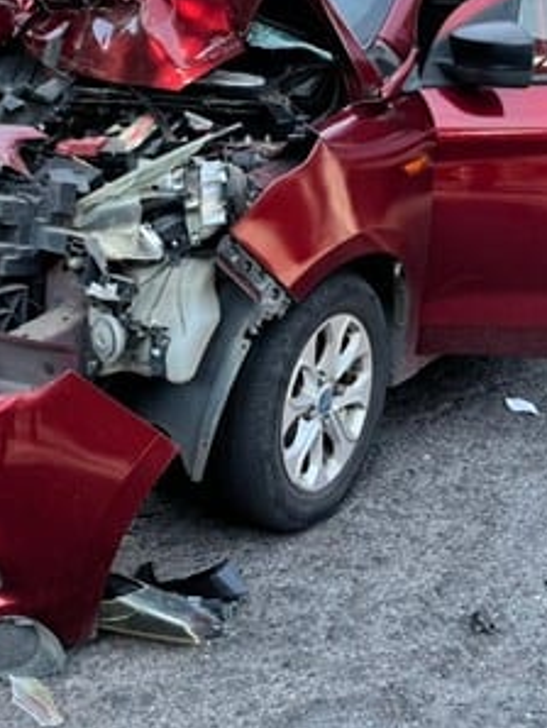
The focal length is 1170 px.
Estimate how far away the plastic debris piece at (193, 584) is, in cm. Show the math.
Opposite edges: (135, 578), (240, 573)
Real span: about 24.9 cm
Span in the image = sqrt((240 - 135)^2 + (578 - 573)^2) = 105 px
Depth = focal length * real span / span in the image = 1170 * 24.9 / 105 = 277.5 cm
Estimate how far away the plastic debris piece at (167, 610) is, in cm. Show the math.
Opposite edges: (100, 601), (221, 626)
Real span: about 27.9 cm
Span in the image = sqrt((221 - 100)^2 + (626 - 601)^2) = 124 px
Depth = focal length * real span / span in the image = 1170 * 27.9 / 124 = 263.2 cm
